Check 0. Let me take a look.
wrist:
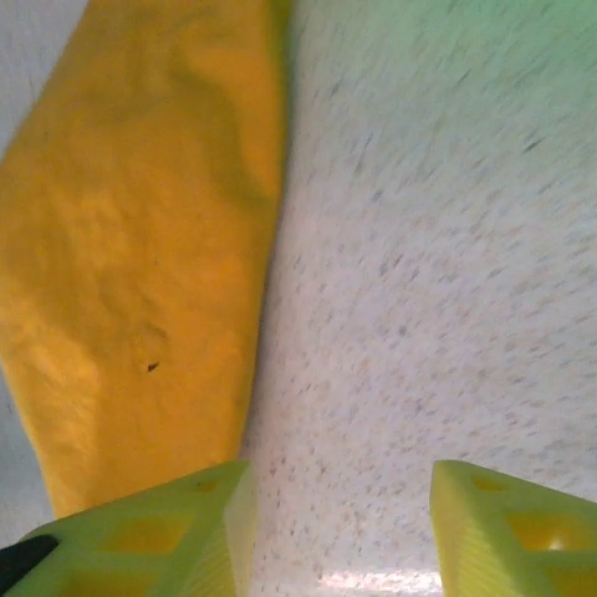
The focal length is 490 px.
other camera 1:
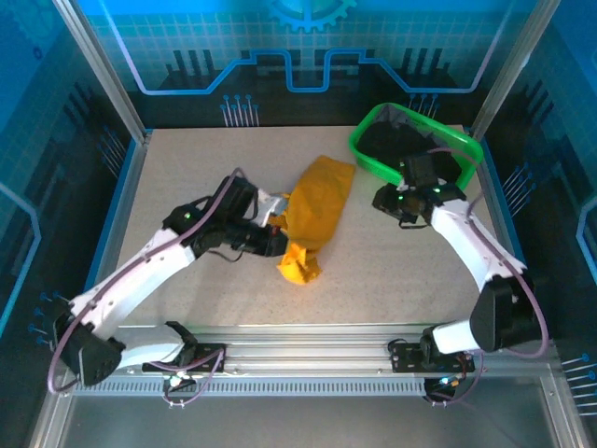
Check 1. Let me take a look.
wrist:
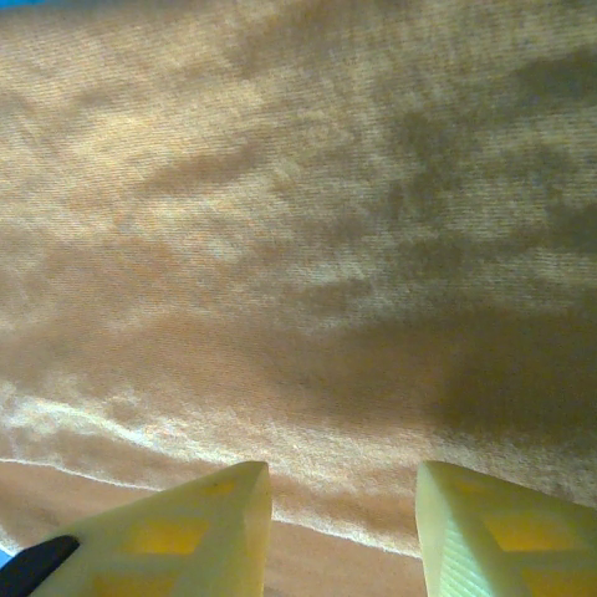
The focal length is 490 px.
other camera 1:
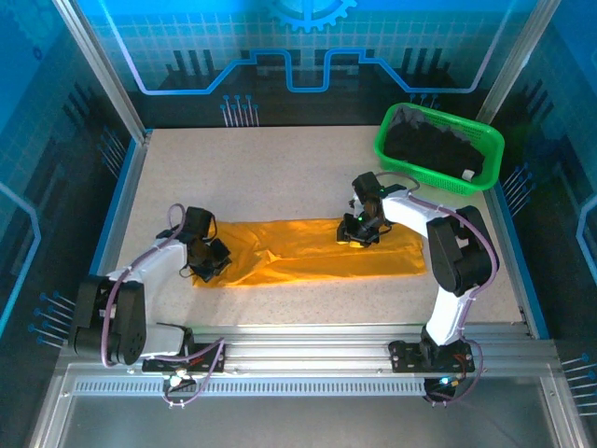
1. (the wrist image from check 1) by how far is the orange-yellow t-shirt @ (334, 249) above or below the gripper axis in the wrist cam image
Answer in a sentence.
I'd say 1.6 inches up.
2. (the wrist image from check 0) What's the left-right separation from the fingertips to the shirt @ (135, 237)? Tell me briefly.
Best guess: 4.3 inches left.
